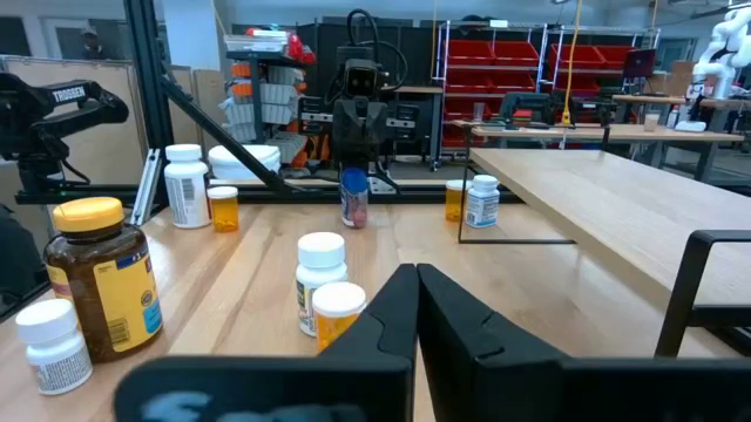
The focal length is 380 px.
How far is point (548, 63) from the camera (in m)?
4.253
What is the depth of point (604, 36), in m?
4.089
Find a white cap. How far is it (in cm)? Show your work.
Position in the image: (319, 245)
Endpoints: (298, 250), (344, 250)
Size in the image = 344 - 298 = 46 px
Actual size ≈ 4.2 cm
Depth = focal length * actual size / size in the image = 380 * 4.2 / 46 = 34.7 cm
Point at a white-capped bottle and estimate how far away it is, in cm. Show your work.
Position in the image: (185, 170)
Endpoints: (185, 144), (189, 227)
Size in the image = sqrt((189 - 185)^2 + (227 - 144)^2) = 83 px
Actual size ≈ 13.2 cm
Depth = focal length * actual size / size in the image = 380 * 13.2 / 83 = 60.4 cm
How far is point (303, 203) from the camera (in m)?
0.747
